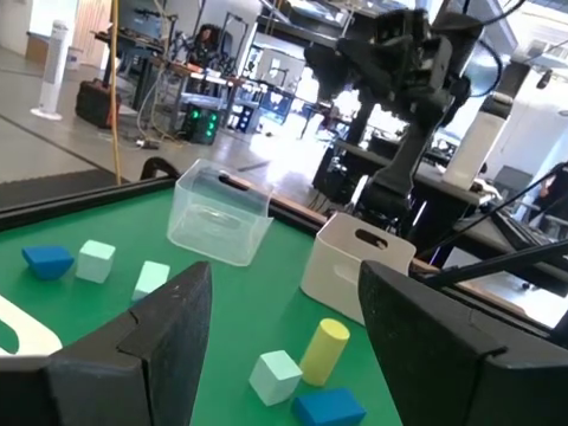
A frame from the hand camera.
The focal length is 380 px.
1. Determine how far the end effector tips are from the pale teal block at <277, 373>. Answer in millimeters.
243 millimeters
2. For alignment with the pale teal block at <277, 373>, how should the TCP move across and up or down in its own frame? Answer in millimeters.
Right by 12 millimeters / down by 180 millimeters
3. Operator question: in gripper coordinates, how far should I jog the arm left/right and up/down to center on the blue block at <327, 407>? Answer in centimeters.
Right by 5.6 centimeters / down by 21.4 centimeters
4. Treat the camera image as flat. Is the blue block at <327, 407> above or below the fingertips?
Below
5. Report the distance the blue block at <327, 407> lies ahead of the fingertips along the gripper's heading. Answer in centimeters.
15.9 centimeters
